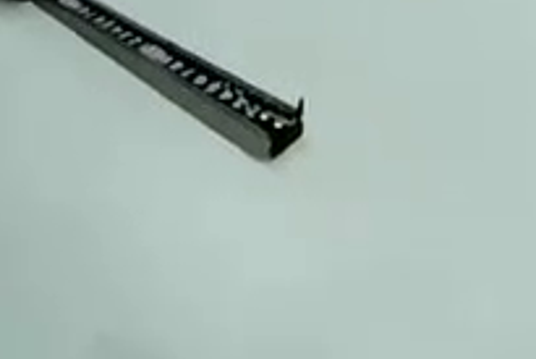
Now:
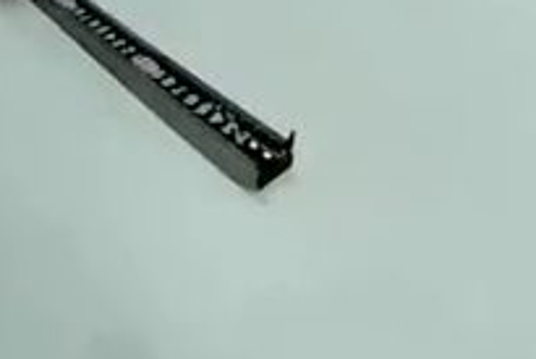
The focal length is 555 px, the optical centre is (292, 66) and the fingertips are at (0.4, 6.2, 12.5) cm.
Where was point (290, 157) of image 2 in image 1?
[300, 126]
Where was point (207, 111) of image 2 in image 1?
[217, 89]
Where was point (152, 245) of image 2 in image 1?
[170, 219]
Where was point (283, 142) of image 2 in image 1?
[293, 111]
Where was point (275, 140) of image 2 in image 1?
[285, 110]
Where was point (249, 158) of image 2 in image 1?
[261, 129]
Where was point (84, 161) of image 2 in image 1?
[98, 145]
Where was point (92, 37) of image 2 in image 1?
[99, 32]
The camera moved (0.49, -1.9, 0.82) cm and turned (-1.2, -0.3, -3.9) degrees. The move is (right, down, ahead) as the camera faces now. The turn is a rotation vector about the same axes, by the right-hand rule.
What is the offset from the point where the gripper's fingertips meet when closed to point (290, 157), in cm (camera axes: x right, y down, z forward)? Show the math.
In image 1: (300, 126)
Lens distortion: small
With the camera's turn undone = (300, 126) rotated by (1.2, 0.3, 3.9) degrees = (299, 115)
Parallax in y = 115 - 157 = -42 px
Pixels from centre = 115 - 66 = 49 px
Depth = (focal length * move down - pixels from centre * move ahead) / parallax = (555 * (-1.9) - 49 * 0.82) / (-42) = (-1054.5 - 40.18) / (-42) = -1094.68 / (-42) = 26.1 cm
Right of the camera = (x - centre x) * depth / focal length = (290 - 292) * 26.1 / 555 = -0.1 cm
Down from the camera = (y - centre y) * depth / focal length = (157 - 66) * 26.1 / 555 = 4.3 cm
From the fingertips = (right, down, depth) - fingertips = (-0.1, 4.3, 26.1) - (0.4, 6.2, 12.5) = (-0.5, -1.9, 13.6) cm
Would closing now pinch that exact spot? no
